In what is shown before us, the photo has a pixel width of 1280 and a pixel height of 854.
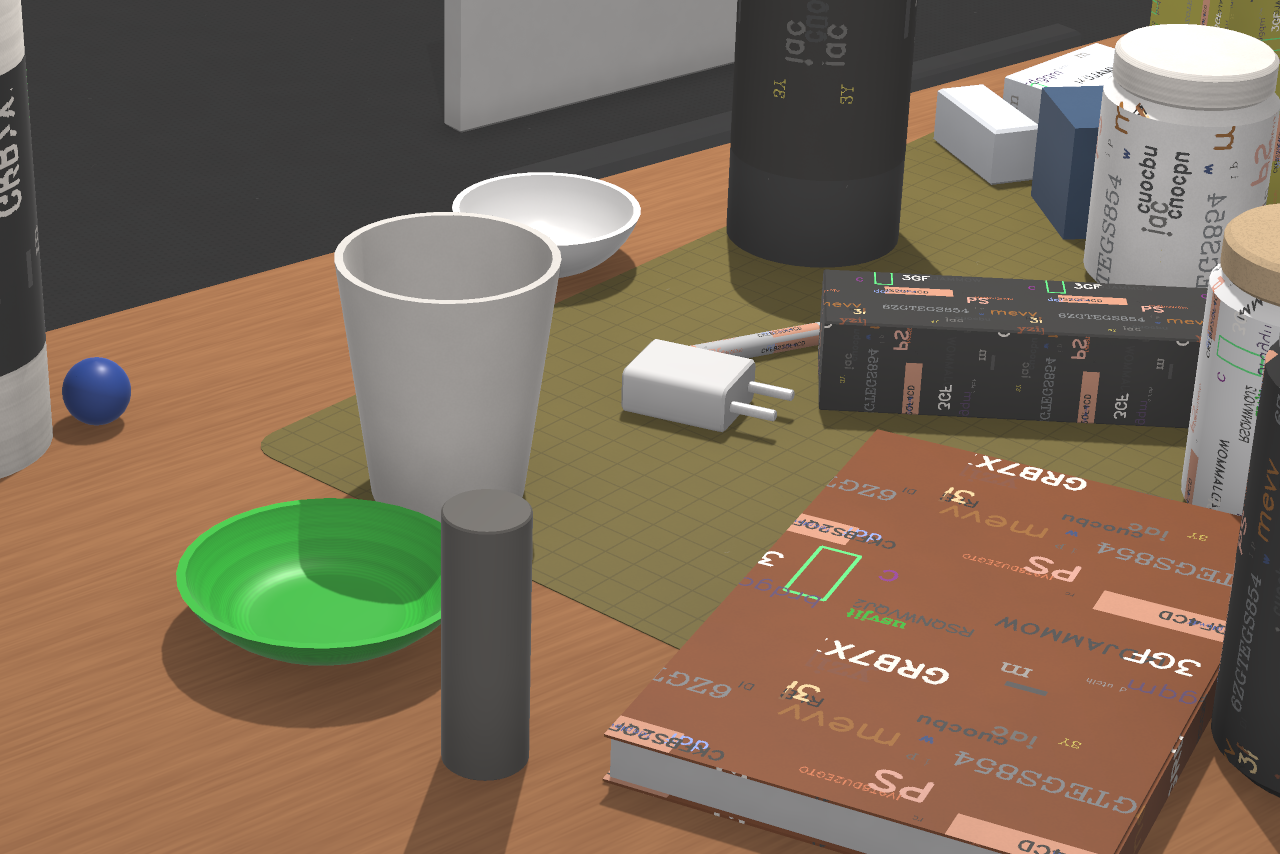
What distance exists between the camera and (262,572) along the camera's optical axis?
0.937 metres

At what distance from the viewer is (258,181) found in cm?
308.8

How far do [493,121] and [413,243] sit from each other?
2.282 meters

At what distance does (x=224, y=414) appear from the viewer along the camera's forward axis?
105.4 cm

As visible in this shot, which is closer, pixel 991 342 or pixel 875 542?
pixel 875 542

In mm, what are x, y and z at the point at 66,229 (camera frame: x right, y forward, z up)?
(-609, 2953, 210)

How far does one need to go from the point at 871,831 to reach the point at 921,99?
2.096 feet

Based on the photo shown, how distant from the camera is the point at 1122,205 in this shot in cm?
114.9

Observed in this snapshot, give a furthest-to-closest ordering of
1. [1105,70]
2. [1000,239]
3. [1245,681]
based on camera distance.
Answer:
[1105,70] → [1000,239] → [1245,681]

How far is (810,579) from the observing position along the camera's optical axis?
36.33 inches

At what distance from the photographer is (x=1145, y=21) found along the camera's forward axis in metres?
3.672

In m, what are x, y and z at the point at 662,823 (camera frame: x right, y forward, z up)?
(0.007, 0.827, -0.118)

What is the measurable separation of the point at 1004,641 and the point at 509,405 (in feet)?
0.633

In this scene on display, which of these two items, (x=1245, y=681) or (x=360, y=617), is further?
(x=360, y=617)

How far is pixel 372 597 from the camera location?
0.930 meters

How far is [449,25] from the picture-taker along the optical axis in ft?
10.467

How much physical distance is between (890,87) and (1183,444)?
211mm

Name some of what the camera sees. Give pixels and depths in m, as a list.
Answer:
- cup (446,355): 0.941 m
- cylinder (486,633): 0.819 m
